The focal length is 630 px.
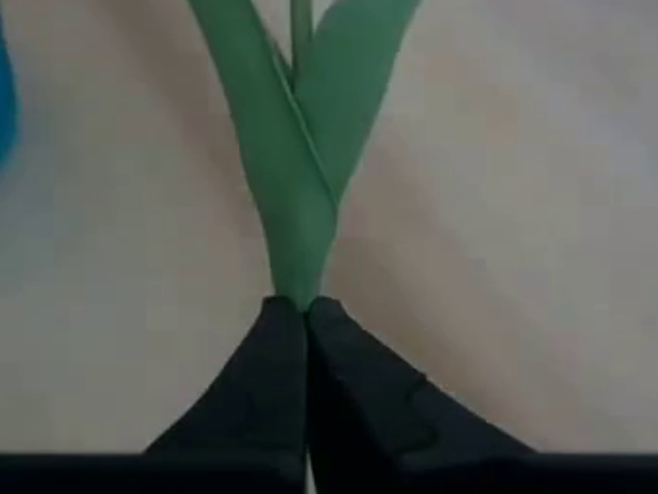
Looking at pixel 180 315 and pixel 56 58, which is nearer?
pixel 180 315

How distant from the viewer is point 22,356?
0.16 metres

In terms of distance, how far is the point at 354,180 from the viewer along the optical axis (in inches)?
7.89

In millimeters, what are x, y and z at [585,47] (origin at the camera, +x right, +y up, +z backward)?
(95, 75, -243)

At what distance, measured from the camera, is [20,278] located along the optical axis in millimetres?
165

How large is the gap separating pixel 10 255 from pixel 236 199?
2.66 inches

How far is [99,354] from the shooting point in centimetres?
16.2

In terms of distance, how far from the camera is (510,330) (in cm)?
18.9

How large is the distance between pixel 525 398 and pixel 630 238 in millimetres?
67

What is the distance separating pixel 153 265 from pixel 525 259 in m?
0.11

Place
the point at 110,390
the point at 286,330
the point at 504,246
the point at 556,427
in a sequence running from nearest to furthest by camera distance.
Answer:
1. the point at 286,330
2. the point at 110,390
3. the point at 556,427
4. the point at 504,246

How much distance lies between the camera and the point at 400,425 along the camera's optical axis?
2.57 inches

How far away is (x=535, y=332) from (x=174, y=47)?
14.7cm

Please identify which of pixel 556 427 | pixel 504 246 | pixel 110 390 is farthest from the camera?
pixel 504 246

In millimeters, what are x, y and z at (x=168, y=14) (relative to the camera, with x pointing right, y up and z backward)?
(-57, 83, -214)

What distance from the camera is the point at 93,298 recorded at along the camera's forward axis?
16.8 cm

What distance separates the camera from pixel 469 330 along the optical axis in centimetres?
18.6

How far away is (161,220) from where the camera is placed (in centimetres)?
18.1

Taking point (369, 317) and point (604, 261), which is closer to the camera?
point (369, 317)

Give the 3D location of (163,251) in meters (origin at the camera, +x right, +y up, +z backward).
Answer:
(-0.048, -0.001, -0.177)

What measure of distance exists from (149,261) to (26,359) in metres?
0.04

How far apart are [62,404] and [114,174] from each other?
0.07 meters

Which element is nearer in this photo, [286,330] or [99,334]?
[286,330]
